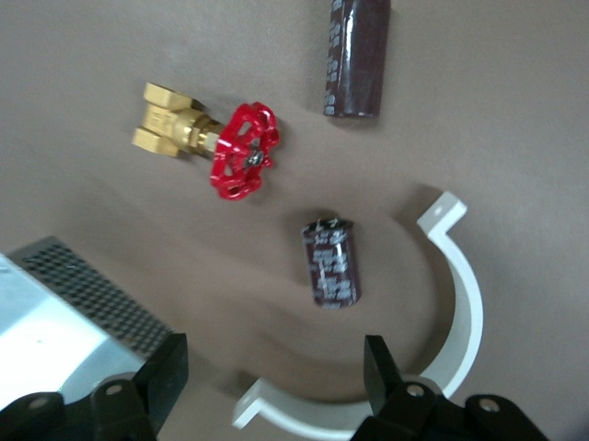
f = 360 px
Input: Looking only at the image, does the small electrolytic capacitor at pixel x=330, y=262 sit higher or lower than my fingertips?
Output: The small electrolytic capacitor at pixel x=330, y=262 is higher in the image.
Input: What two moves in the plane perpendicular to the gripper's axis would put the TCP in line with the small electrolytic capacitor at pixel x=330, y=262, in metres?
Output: It's 0.029 metres right and 0.037 metres up.
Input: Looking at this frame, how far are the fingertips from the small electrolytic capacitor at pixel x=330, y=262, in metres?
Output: Estimated at 0.064 metres.
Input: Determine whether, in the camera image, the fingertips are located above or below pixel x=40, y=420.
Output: In the camera image, the fingertips are above pixel x=40, y=420.
